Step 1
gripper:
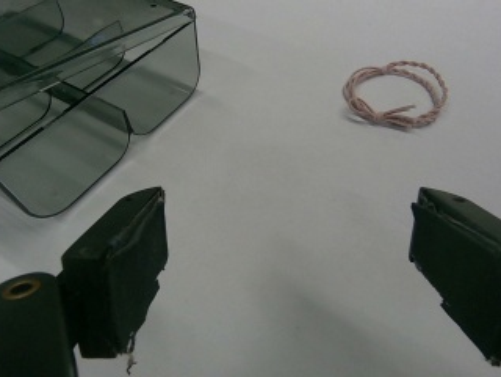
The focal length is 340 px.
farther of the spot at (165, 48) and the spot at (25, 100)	The spot at (25, 100)
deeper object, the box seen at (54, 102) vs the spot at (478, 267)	The box seen at (54, 102)
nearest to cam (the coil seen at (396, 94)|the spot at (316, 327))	The spot at (316, 327)
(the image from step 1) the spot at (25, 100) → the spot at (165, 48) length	99 millimeters
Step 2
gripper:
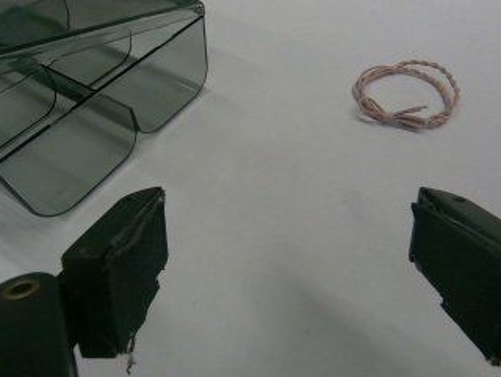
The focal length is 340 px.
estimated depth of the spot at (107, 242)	67 millimeters
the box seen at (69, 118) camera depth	134 millimeters
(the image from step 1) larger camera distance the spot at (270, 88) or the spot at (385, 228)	The spot at (270, 88)
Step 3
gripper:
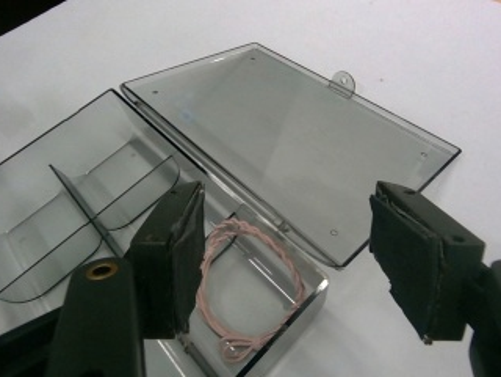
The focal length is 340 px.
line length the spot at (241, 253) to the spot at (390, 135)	123 millimeters
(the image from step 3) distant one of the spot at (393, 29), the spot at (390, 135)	The spot at (393, 29)
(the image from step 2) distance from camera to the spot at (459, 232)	75 millimeters
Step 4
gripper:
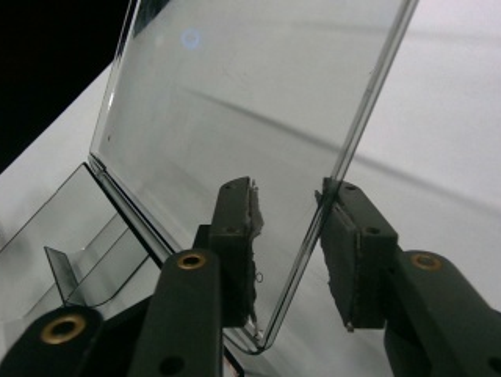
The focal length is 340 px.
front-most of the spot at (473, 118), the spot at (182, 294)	The spot at (182, 294)
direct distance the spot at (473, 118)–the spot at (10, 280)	282 millimeters
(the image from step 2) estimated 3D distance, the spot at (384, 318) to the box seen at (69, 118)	146 millimeters
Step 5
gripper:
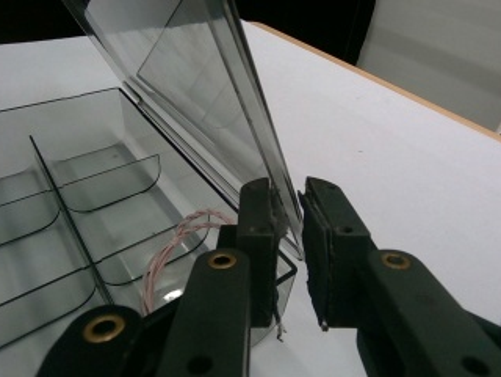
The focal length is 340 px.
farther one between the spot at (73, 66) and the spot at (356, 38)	The spot at (356, 38)
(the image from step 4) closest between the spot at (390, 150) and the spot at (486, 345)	The spot at (486, 345)
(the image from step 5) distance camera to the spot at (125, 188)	219 millimeters
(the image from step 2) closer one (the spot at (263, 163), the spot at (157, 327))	The spot at (157, 327)
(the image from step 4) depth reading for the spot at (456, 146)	148 millimeters
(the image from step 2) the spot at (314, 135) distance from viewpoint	189 millimeters
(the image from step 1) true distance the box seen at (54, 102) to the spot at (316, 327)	188 millimeters
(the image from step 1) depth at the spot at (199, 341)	130 millimeters
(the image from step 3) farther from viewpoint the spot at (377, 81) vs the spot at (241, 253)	The spot at (377, 81)
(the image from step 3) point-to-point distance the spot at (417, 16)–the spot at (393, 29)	25 millimeters
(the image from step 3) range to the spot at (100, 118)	226 millimeters
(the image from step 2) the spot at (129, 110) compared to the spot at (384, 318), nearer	The spot at (384, 318)
